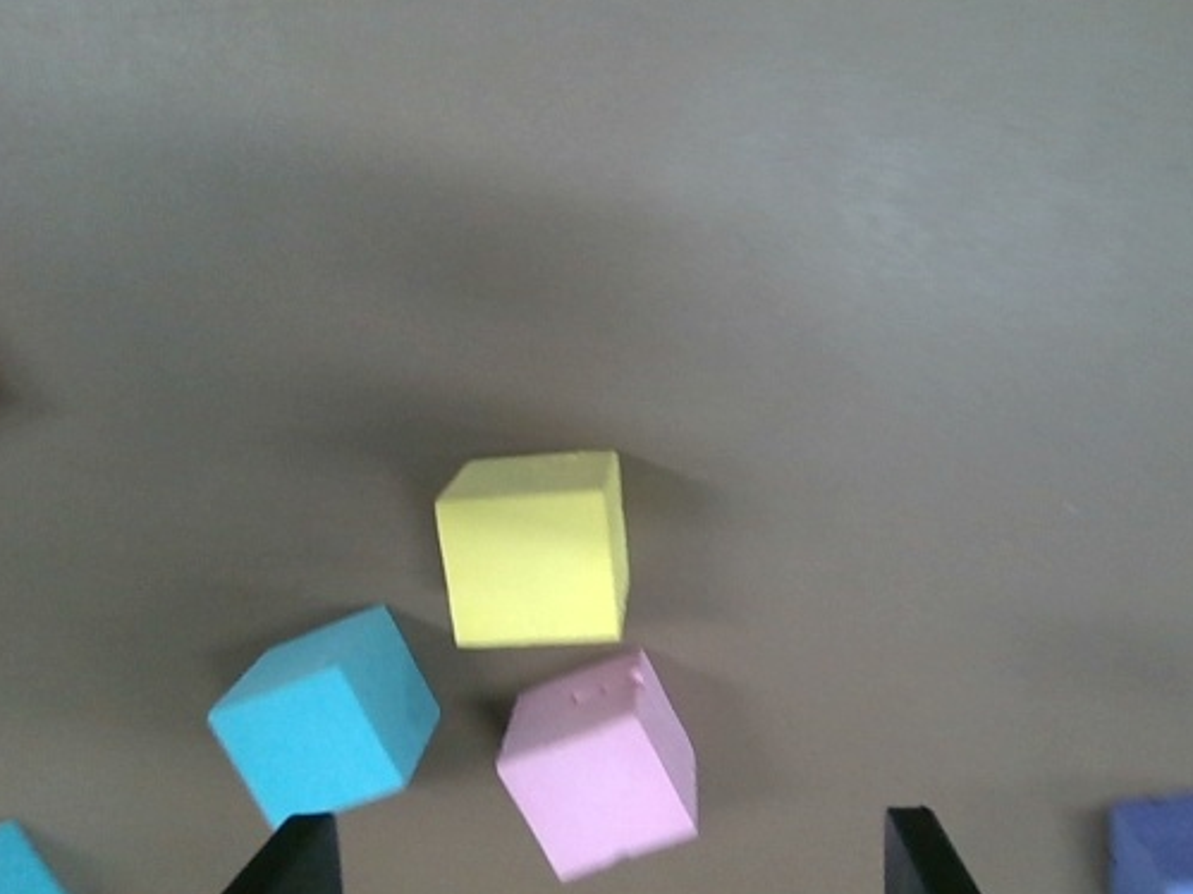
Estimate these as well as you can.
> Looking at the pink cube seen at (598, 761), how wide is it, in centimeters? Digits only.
8
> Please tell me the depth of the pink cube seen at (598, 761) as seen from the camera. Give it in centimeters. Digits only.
36
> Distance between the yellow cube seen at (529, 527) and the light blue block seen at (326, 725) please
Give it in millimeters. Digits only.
118
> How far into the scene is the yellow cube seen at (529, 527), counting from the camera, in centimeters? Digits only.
33
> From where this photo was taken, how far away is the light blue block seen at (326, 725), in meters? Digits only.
0.36
